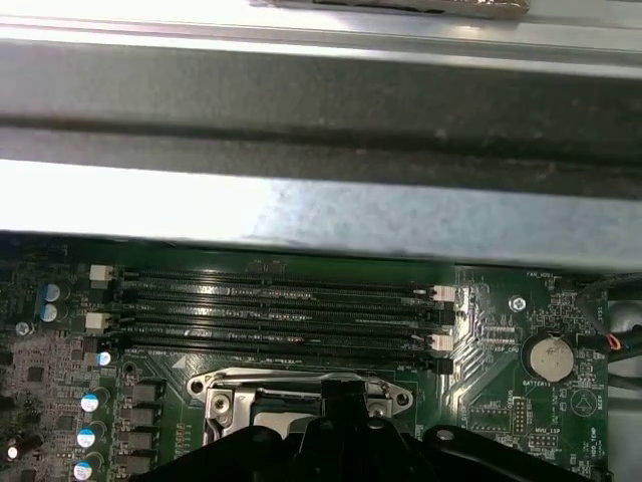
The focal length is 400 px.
> Give me the depth of the case wall near <321, 132>. Report lengths in centimeters.
3.8
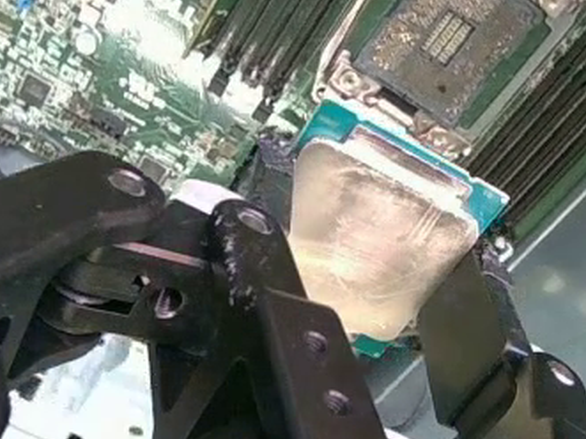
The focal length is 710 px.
> Give me the depth of the spot at pixel <470, 101>. Report lengths in centimeters.
29.4
